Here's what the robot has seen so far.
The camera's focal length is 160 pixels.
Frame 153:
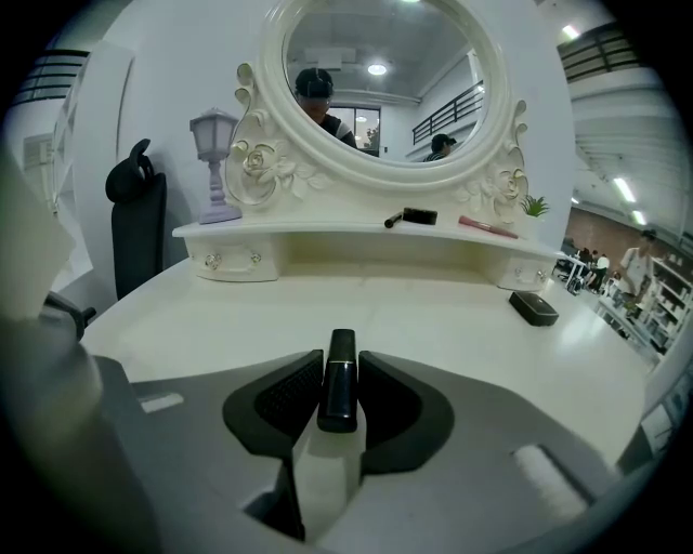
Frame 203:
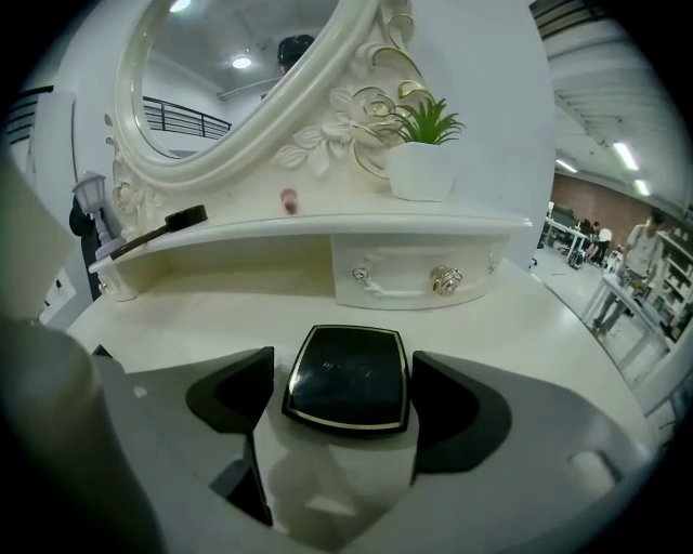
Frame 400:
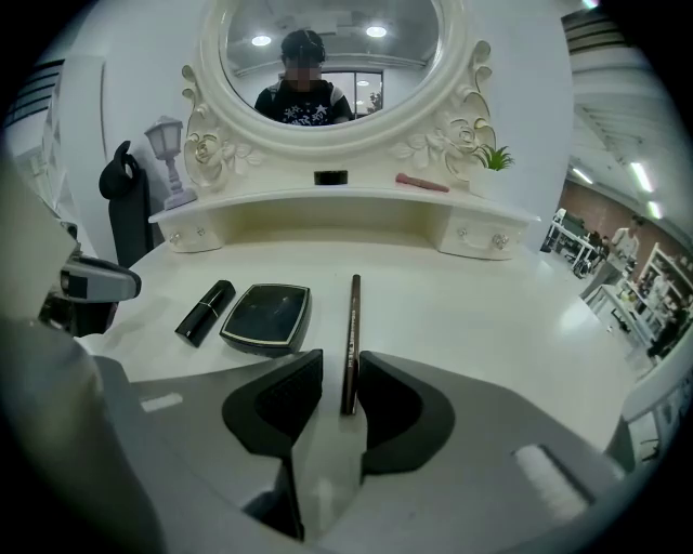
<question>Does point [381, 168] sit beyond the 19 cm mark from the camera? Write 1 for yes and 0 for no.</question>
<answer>1</answer>
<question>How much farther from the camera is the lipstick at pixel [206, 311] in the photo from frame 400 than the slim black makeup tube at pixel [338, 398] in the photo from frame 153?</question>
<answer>3.7 cm</answer>
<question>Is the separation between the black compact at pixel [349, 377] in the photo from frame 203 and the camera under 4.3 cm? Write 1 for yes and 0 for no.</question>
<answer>0</answer>
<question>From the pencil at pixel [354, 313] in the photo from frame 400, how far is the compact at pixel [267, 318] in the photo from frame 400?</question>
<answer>around 7.3 cm</answer>
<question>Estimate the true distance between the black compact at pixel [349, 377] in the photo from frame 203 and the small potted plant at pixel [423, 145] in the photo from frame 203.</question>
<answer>around 17.0 cm</answer>
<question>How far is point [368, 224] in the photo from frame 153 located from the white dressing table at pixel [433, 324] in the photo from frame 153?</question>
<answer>around 13.8 cm</answer>
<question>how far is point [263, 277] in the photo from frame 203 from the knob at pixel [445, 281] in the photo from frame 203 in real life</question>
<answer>around 21.0 cm</answer>
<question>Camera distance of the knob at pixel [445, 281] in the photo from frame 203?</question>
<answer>around 11.0 cm</answer>
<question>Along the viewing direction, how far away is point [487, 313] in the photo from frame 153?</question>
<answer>around 17.4 cm</answer>
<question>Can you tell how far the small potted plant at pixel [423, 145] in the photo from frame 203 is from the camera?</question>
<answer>around 10.1 cm</answer>
